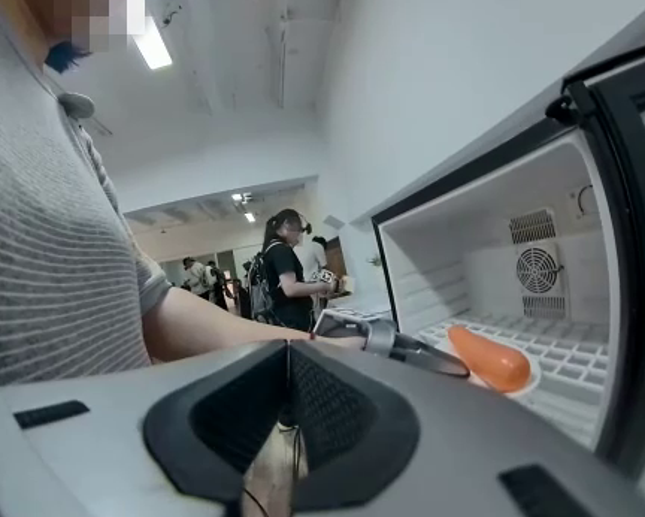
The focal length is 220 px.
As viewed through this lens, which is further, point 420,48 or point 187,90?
point 187,90

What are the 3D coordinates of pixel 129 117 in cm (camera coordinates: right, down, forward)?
(-231.4, -169.3, 178.8)

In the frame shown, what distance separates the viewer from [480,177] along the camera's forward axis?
0.731 ft

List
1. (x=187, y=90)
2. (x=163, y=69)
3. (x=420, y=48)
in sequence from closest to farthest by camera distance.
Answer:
(x=420, y=48)
(x=163, y=69)
(x=187, y=90)

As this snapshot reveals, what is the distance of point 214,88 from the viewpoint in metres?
1.878

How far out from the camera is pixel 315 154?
2.645 metres

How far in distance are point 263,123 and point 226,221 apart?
220.5 centimetres

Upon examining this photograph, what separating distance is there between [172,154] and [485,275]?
9.826 feet

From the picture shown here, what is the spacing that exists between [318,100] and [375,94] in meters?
1.341

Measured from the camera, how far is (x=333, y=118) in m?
2.186

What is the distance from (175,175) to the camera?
7.109ft

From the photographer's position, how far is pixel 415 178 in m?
1.306

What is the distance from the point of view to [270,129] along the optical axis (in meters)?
2.470

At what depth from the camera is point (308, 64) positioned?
6.210ft

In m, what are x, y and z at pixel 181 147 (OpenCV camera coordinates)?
(-1.672, -1.326, 2.157)

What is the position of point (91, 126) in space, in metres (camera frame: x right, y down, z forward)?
(-2.771, -1.566, 1.573)

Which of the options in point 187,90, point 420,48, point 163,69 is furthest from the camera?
point 187,90

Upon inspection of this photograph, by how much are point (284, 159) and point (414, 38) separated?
6.400 ft

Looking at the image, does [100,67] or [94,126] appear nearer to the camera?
[100,67]

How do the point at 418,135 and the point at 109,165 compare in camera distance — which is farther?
the point at 109,165

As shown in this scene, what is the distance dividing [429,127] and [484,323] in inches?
42.62

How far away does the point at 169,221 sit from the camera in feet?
12.135

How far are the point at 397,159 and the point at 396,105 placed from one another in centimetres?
35.1
